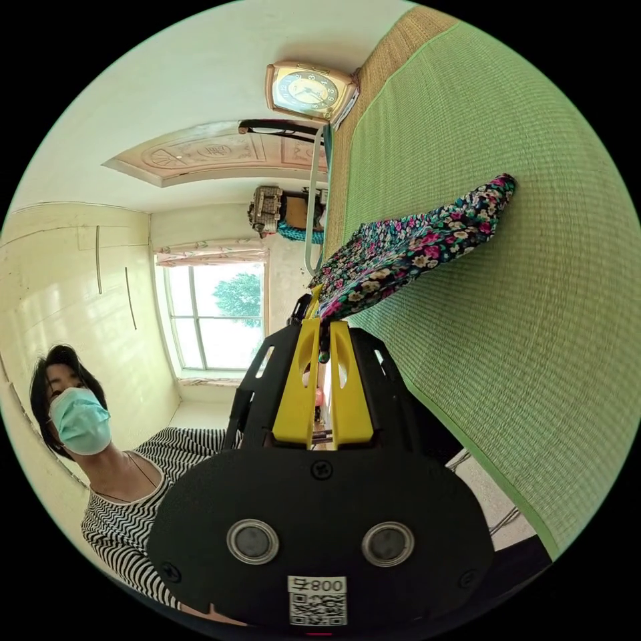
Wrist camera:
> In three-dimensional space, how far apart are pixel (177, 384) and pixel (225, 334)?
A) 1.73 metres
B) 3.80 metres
A)
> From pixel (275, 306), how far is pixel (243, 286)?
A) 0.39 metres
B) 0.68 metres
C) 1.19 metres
B)
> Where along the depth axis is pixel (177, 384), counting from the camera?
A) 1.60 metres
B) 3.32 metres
B)
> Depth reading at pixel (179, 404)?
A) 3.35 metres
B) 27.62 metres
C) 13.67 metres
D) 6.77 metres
A)
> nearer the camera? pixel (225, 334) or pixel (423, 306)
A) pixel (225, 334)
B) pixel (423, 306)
B)
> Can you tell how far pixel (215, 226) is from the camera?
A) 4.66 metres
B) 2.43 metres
B)
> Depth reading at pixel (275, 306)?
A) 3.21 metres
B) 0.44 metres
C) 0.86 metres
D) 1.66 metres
A)
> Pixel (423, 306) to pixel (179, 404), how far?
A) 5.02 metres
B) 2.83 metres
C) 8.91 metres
A)
